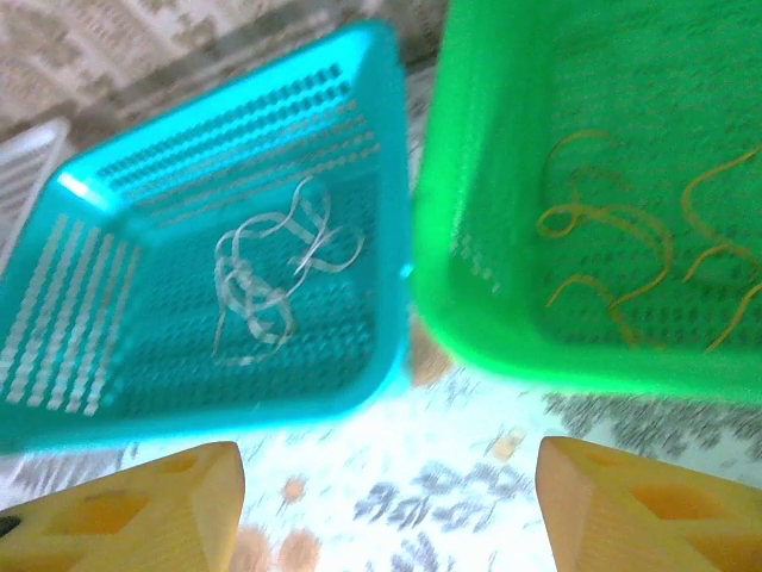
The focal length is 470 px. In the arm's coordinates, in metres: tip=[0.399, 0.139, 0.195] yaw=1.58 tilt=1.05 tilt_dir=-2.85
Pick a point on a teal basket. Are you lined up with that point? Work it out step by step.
Teal basket: at (110, 316)
Where the gripper would land if lowered vertically: (544, 520)
Gap right in the picture ≈ -0.346 m
Gap up in the picture ≈ 0.179 m
Picture right, in the arm's axes = (cos(yaw), sin(yaw)) = (cos(1.58), sin(1.58)) = (-0.009, 1.000)
Picture up, in the arm's axes = (-sin(yaw), cos(yaw)) = (-1.000, -0.009)
Move = gap right × picture right + gap up × picture up = -0.346 × (-0.009, 1.000) + 0.179 × (-1.000, -0.009) = (-0.176, -0.348) m
Target = tip + move = (0.399, 0.139) + (-0.176, -0.348) = (0.223, -0.209) m
Distance to move = √((-0.176)² + (-0.348)²) = 0.390 m
Lined up (within 0.02 m)? 0.390 ≥ 0.02, so no
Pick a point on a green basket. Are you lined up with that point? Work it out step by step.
Green basket: at (660, 76)
Where the gripper would land if lowered vertically: (544, 520)
Gap right in the picture ≈ 0.126 m
Gap up in the picture ≈ 0.259 m
Picture right, in the arm's axes = (cos(yaw), sin(yaw)) = (cos(1.58), sin(1.58)) = (-0.009, 1.000)
Picture up, in the arm's axes = (-sin(yaw), cos(yaw)) = (-1.000, -0.009)
Move = gap right × picture right + gap up × picture up = 0.126 × (-0.009, 1.000) + 0.259 × (-1.000, -0.009) = (-0.260, 0.124) m
Target = tip + move = (0.399, 0.139) + (-0.260, 0.124) = (0.139, 0.263) m
Distance to move = √((-0.260)² + 0.124²) = 0.288 m
Lined up (within 0.02 m)? 0.288 ≥ 0.02, so no
